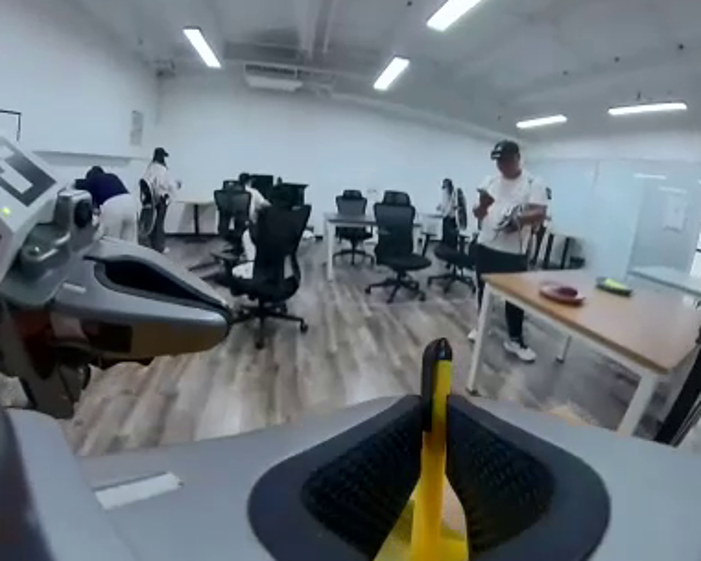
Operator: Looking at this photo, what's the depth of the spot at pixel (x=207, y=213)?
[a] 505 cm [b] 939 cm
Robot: a
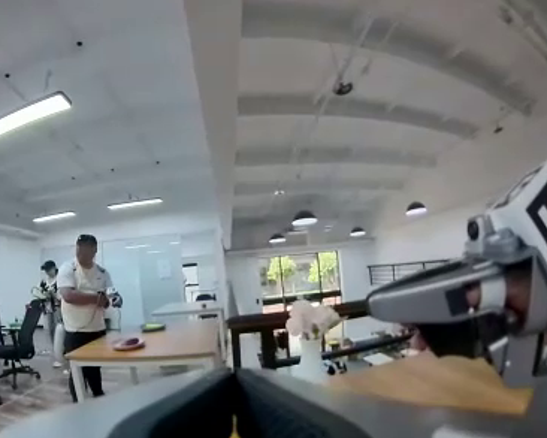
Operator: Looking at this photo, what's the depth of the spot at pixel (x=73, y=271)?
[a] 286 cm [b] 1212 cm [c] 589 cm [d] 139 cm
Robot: d
